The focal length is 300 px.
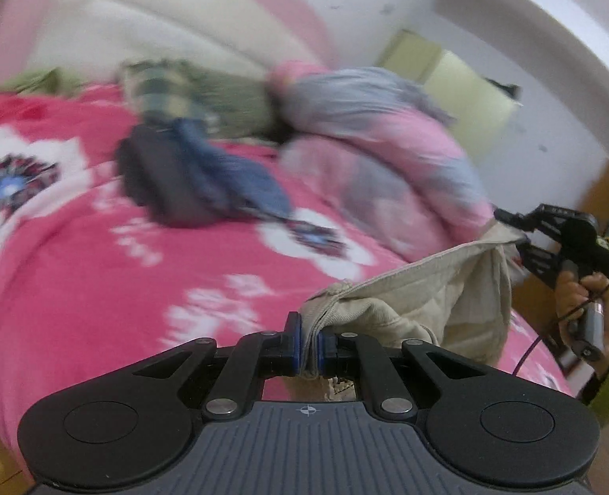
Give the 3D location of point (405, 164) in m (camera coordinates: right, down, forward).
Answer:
(0.246, -0.202, 0.674)

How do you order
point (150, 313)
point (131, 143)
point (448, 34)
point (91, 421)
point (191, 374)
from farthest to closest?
point (448, 34) → point (131, 143) → point (150, 313) → point (191, 374) → point (91, 421)

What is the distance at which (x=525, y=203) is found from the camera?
201.6 centimetres

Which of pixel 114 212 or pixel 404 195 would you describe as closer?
pixel 114 212

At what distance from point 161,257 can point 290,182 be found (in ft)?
1.580

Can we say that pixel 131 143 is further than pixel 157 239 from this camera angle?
Yes

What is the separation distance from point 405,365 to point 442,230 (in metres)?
0.701

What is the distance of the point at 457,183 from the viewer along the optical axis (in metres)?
0.641

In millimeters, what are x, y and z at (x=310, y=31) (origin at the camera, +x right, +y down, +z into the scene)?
(23, -921, 1020)

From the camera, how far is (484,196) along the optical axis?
2.167ft

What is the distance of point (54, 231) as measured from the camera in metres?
0.185

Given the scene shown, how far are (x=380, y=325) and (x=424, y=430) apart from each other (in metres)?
0.083

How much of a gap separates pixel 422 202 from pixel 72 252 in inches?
28.02

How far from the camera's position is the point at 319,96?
702 mm

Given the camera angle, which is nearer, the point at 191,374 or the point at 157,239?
the point at 191,374

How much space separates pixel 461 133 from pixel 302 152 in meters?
1.702

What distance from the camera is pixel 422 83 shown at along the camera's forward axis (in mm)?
1800

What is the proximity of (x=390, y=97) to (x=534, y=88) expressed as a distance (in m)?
2.309

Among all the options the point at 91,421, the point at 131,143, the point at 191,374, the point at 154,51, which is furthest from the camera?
the point at 154,51

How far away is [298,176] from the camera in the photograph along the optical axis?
73.1cm

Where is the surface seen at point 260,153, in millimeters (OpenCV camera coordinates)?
(-111, -235, 714)

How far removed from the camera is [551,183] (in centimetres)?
188.6

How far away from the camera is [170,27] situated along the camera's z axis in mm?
537
